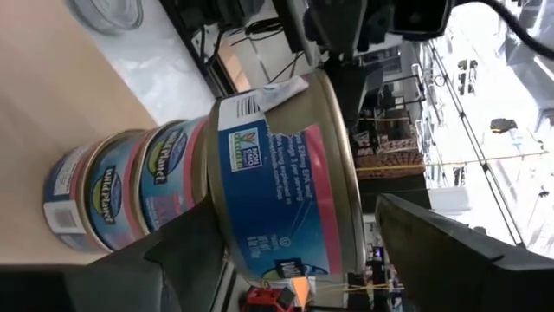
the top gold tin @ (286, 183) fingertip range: 2.3 cm
